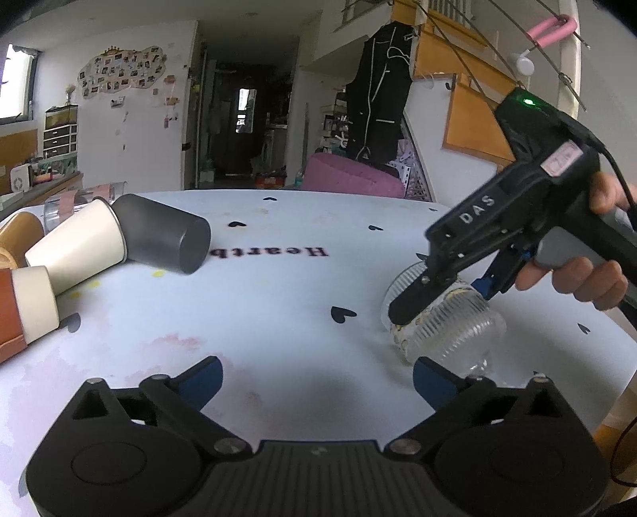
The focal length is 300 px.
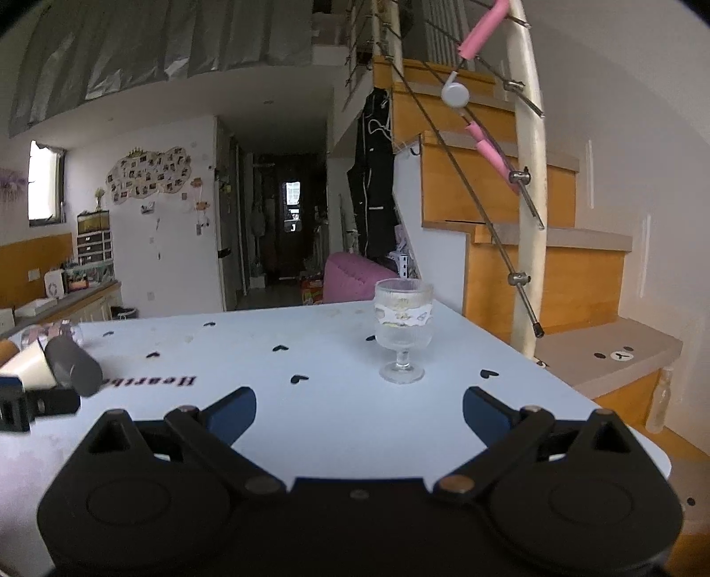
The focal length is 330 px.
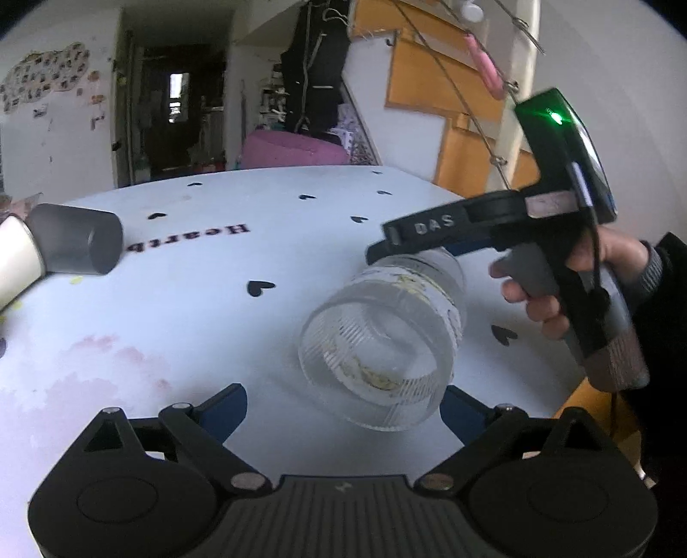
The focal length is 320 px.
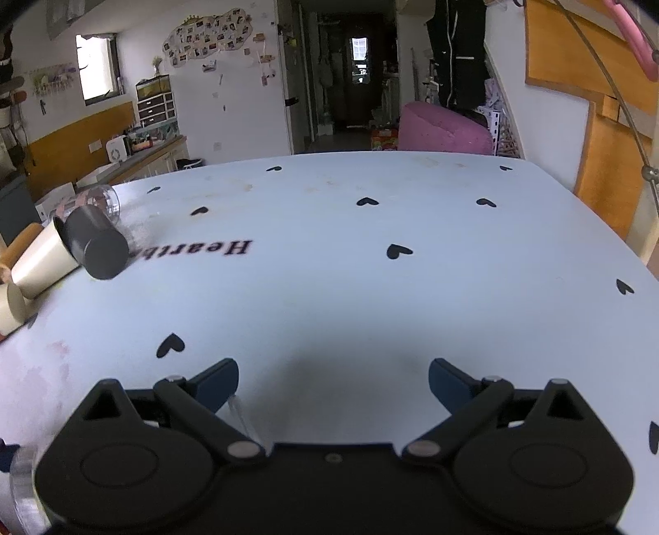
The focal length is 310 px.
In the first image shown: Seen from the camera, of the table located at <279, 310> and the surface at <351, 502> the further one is the table located at <279, 310>.
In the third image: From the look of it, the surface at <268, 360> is 7.6 inches from the camera.
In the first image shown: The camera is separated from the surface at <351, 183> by 41.4 inches.
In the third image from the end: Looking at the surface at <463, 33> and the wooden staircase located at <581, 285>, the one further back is the surface at <463, 33>.
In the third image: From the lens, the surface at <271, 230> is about 14.2 inches away.
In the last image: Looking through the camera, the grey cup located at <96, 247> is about 10.0 inches away.
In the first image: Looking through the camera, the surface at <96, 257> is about 9.3 inches away.
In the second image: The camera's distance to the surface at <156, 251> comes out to 101.5 inches.
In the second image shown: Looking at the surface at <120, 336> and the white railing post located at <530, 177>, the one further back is the surface at <120, 336>.
